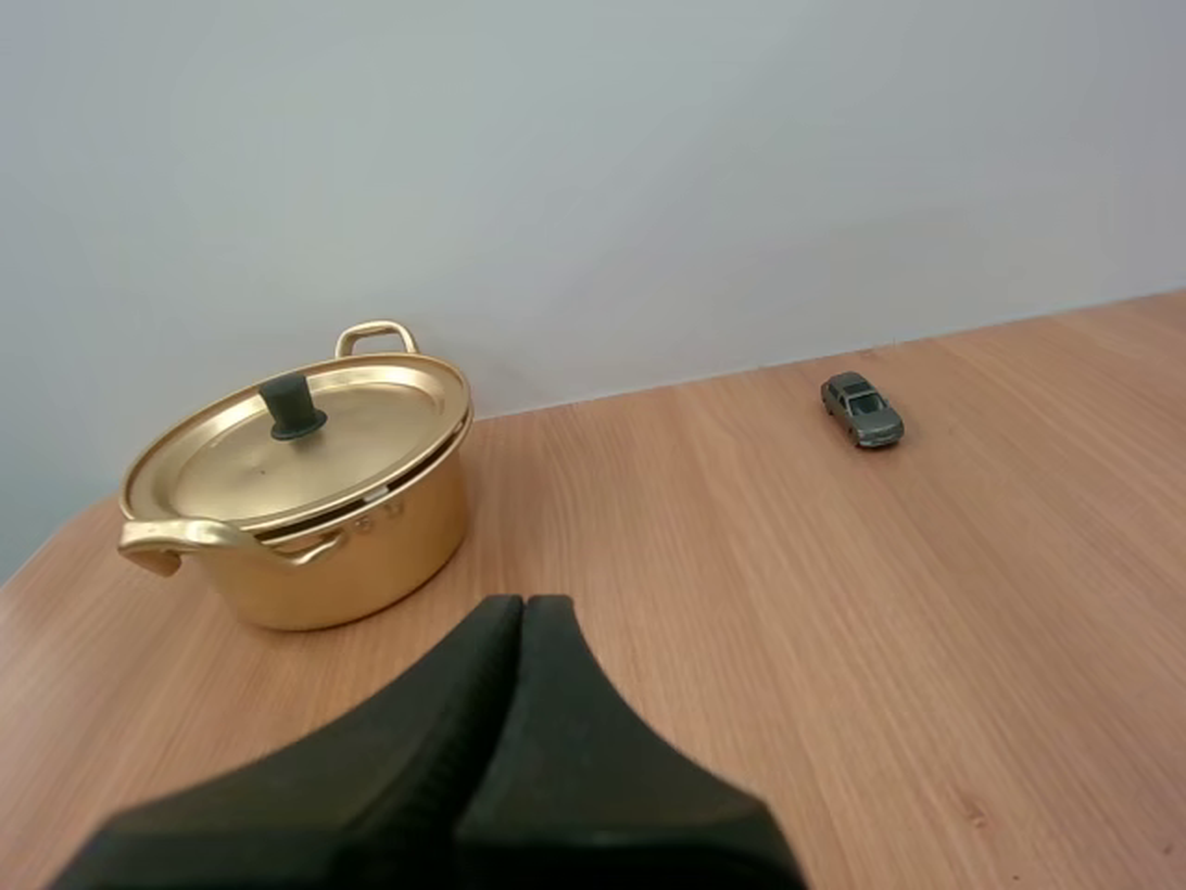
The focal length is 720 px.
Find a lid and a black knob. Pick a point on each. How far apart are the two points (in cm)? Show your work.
Lid: pixel (293, 445), depth ≈ 34.3 cm
Black knob: pixel (286, 394), depth ≈ 34.3 cm
Gap in the image plane ≈ 2.5 cm
Depth gap = 34.3 − 34.3 = 0.0 cm
Distance = √(gap in the image plane² + depth gap²) = √(2.5² + 0.0²) = 2.5 cm
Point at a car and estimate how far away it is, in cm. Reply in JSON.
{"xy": [866, 416], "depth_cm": 39.6}
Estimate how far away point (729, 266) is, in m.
0.47
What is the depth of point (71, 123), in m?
0.39
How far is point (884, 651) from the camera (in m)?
0.28
